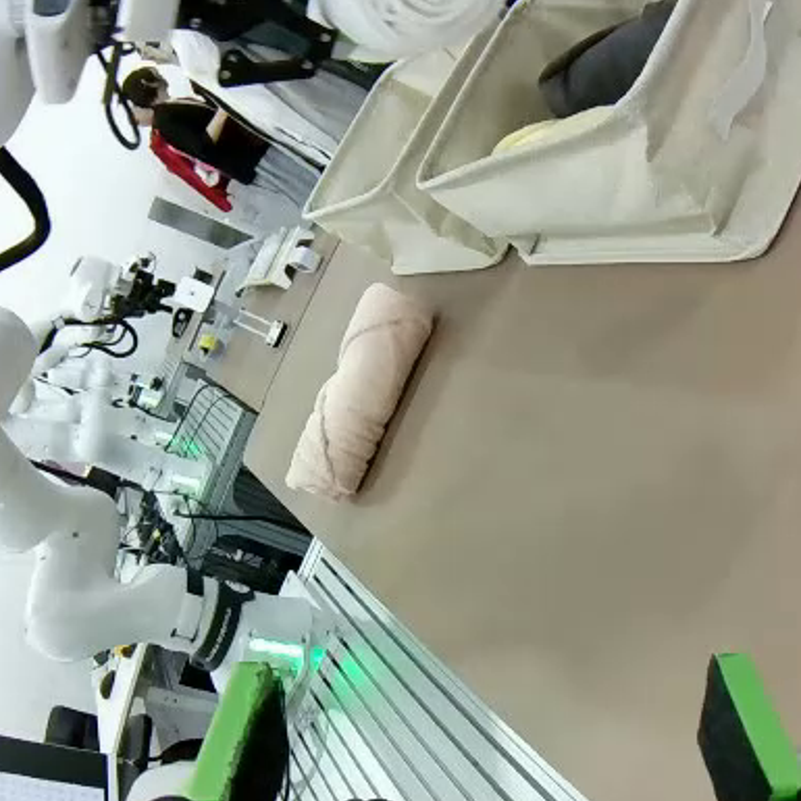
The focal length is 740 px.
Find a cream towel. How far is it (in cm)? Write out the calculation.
Position in the image: (388, 331)
Opposite edges: (316, 492), (404, 296)
Apparent size = √((404 - 316)² + (492 - 296)²) = 215 px
True size ≈ 20.7 cm
Depth = focal length × true size / apparent size = 740 × 20.7 / 215 = 71.2 cm
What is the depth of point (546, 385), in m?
0.540
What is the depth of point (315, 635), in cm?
104.4
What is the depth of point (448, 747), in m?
0.728
